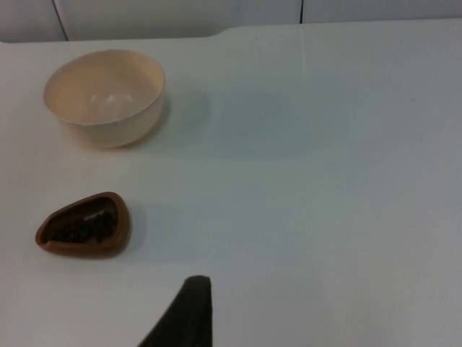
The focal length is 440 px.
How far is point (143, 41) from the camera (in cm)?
72.3
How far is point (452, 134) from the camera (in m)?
0.55
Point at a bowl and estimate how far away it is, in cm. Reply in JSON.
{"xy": [105, 95], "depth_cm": 60.2}
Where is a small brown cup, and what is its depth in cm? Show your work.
Pixel: (110, 202)
Opposite edges: (42, 223), (128, 223)
Size in pixels = 128 - 42 = 86 px
True size ~ 9.1 cm
Distance = focal length * true size / size in pixels = 440 * 9.1 / 86 = 46.6 cm
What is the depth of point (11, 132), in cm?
59.2
